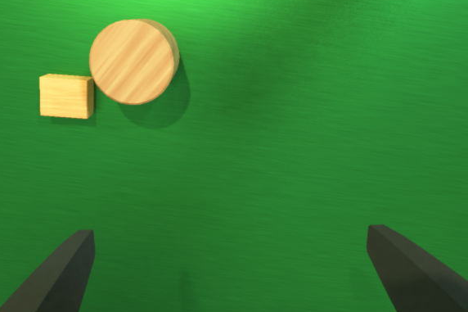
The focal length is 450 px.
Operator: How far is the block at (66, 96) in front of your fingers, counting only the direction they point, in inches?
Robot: around 5 in
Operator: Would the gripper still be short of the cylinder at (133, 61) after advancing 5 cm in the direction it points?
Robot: yep
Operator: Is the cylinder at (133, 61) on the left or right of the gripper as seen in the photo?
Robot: left
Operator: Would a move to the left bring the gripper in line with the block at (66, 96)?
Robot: yep
